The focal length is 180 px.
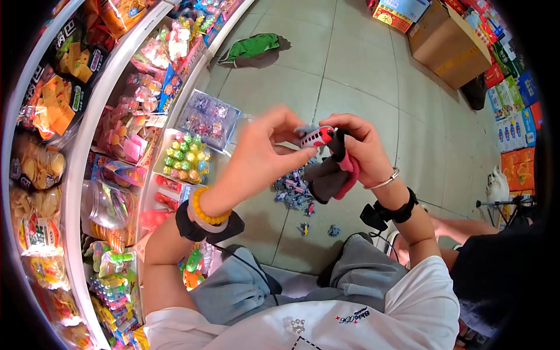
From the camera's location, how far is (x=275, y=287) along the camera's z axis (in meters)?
0.58

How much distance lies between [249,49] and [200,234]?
31.70 inches

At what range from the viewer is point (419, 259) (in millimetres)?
211

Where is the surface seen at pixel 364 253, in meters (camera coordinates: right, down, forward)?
(0.233, 0.215, 0.390)

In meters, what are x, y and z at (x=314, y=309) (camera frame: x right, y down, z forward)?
(0.067, 0.236, 0.233)

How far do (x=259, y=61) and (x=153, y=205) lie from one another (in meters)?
0.71

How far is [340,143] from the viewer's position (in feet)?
0.61

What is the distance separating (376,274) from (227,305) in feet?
0.89

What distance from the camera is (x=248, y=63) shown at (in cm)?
68.4

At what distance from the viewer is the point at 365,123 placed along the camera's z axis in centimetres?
20.7

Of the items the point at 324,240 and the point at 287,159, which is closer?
the point at 287,159

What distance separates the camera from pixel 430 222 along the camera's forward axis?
228 mm

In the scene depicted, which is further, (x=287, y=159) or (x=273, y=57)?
(x=273, y=57)

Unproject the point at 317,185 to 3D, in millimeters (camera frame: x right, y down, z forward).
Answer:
(66, 23, 277)

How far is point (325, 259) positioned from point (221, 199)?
554 millimetres

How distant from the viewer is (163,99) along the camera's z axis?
417 mm

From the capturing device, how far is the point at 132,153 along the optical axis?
390 mm

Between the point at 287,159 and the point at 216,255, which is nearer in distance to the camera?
the point at 287,159

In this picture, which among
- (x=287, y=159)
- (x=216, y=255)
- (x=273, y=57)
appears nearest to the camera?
(x=287, y=159)

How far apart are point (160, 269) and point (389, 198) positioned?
14.74 inches

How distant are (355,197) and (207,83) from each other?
2.545ft

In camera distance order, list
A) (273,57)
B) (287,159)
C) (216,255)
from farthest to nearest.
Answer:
1. (273,57)
2. (216,255)
3. (287,159)

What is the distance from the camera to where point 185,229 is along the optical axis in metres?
0.20
